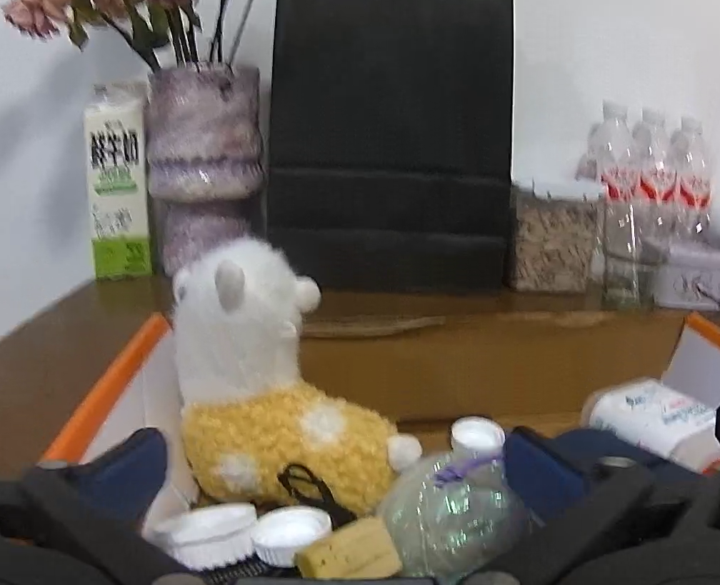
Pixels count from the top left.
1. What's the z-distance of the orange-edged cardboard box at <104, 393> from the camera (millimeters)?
Roughly 194 mm
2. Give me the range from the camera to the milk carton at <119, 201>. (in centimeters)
Roughly 57.1 cm
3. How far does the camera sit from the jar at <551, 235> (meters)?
Roughly 0.556 m
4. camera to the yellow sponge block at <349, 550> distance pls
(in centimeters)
Roughly 16.2 cm
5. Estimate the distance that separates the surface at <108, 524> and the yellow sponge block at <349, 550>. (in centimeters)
Roughly 11.0 cm
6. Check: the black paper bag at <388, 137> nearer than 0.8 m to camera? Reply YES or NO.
YES
